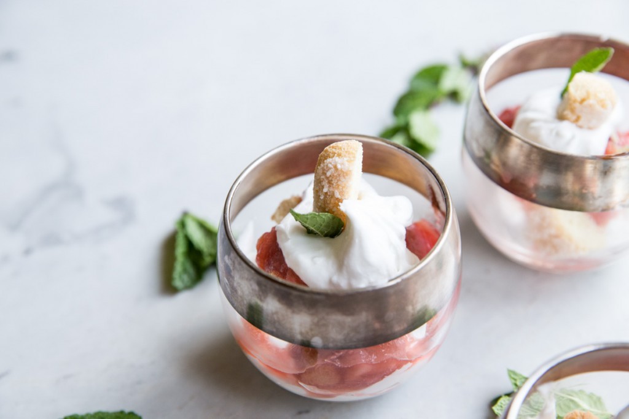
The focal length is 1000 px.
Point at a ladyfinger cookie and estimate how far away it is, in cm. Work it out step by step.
Pixel: (337, 176)
Opposite edges: (325, 211), (349, 140)
Size in pixels = √((349 − 325)² + (211 − 140)²) = 75 px
Physical size ≈ 2.6 cm
Distance = focal length × physical size / size in pixels = 1000 × 2.6 / 75 = 34.7 cm
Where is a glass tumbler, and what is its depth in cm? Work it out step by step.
Pixel: (347, 317)
Opposite edges: (330, 398), (355, 136)
Size in pixels = √((355 − 330)² + (398 − 136)²) = 263 px
Physical size ≈ 8.9 cm
Distance = focal length × physical size / size in pixels = 1000 × 8.9 / 263 = 33.8 cm
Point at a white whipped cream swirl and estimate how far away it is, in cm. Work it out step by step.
Pixel: (354, 246)
Opposite edges: (284, 257), (410, 224)
Size in pixels = √((410 − 284)² + (257 − 224)²) = 130 px
Physical size ≈ 4.5 cm
Distance = focal length × physical size / size in pixels = 1000 × 4.5 / 130 = 34.6 cm
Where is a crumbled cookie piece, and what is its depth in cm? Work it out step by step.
Pixel: (587, 101)
Opposite edges: (565, 119), (609, 83)
Size in pixels = √((609 − 565)² + (119 − 83)²) = 57 px
Physical size ≈ 2.2 cm
Distance = focal length × physical size / size in pixels = 1000 × 2.2 / 57 = 38.6 cm
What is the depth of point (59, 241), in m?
0.445
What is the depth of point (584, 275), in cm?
41.8
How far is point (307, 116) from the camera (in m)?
0.498
